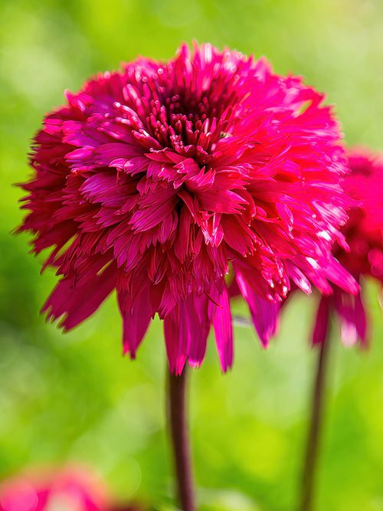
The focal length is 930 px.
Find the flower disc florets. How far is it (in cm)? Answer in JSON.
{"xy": [188, 194], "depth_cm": 18.7}
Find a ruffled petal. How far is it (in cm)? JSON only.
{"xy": [224, 331], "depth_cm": 19.0}
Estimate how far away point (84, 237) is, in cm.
18.5
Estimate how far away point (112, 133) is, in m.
0.187
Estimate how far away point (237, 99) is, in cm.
19.7
